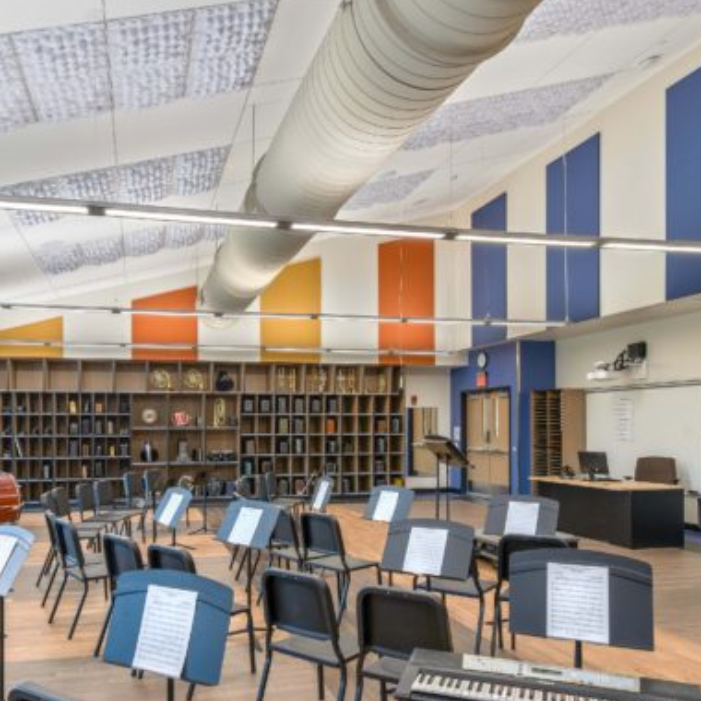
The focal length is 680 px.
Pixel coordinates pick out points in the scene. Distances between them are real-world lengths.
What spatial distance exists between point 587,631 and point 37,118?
14.8 feet

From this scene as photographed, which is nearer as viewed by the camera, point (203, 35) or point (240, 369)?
point (203, 35)

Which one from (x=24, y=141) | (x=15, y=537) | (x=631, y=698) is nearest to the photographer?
(x=631, y=698)

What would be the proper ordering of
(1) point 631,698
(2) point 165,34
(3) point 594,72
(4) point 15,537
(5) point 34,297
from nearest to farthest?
(1) point 631,698
(4) point 15,537
(2) point 165,34
(3) point 594,72
(5) point 34,297

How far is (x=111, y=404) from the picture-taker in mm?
11952

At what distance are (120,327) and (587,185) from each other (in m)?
7.86

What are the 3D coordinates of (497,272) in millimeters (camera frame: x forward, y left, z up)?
(12354, -2502, 1310)

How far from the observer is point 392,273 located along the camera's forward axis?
13.5m

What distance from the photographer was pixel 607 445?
35.2ft

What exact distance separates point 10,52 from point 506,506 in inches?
169

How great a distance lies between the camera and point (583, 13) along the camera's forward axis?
6.65m

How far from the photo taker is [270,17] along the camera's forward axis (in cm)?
435

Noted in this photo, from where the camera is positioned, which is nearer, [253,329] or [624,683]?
[624,683]

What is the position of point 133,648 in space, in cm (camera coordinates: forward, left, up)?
(210, 71, -98)

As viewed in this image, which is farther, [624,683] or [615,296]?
[615,296]

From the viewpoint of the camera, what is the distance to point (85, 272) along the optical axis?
1012cm

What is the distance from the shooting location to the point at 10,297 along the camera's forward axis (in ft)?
34.5

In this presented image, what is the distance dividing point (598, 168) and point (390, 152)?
6418 mm

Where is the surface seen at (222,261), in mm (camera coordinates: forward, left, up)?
(8393, 1579, 1073)

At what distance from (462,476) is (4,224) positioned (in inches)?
384

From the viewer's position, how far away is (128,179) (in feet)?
21.3

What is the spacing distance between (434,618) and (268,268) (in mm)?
5712

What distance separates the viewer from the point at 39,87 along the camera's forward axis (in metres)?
4.28
